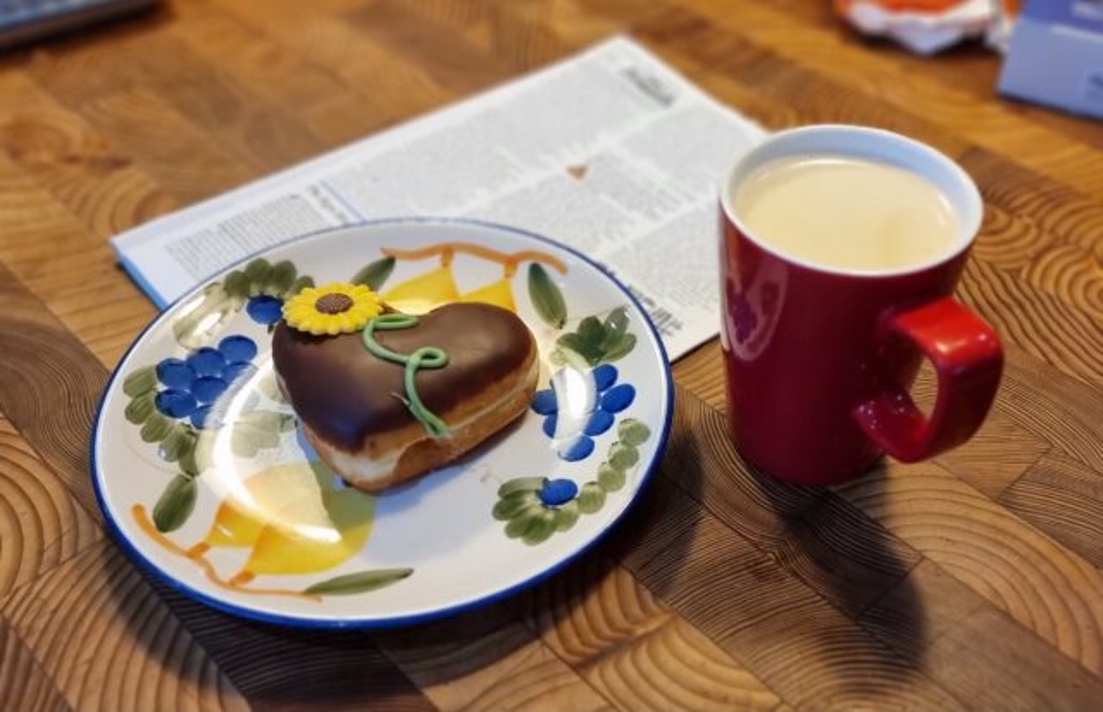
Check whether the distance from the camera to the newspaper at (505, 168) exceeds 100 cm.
no

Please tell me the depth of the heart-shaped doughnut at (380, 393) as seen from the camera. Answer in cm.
54.5 cm

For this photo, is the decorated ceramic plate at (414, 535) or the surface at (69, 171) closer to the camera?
the decorated ceramic plate at (414, 535)

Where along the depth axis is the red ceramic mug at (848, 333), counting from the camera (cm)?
51.9 cm

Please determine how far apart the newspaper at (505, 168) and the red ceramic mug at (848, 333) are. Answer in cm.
24.4 cm

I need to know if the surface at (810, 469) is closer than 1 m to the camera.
yes

